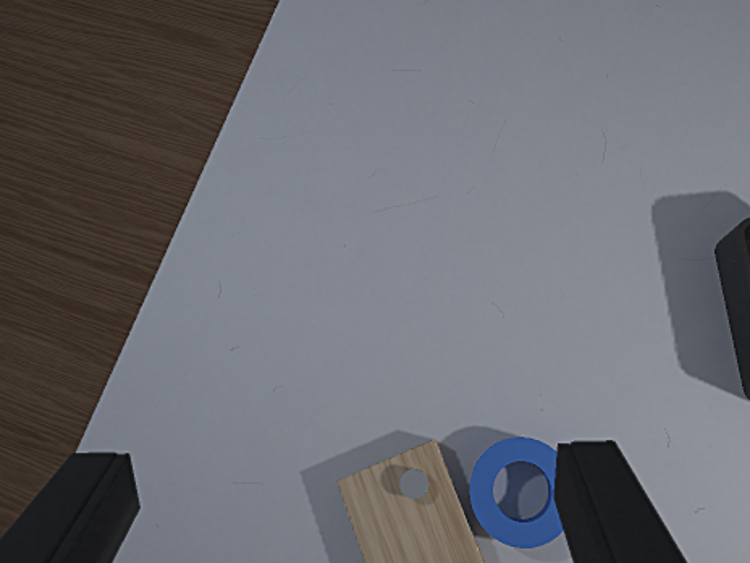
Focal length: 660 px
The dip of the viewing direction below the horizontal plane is 74 deg.
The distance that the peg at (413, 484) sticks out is 8 mm.
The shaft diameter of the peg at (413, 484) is 16 mm.
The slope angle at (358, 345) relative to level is 0 deg.
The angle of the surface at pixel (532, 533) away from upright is 90 deg.
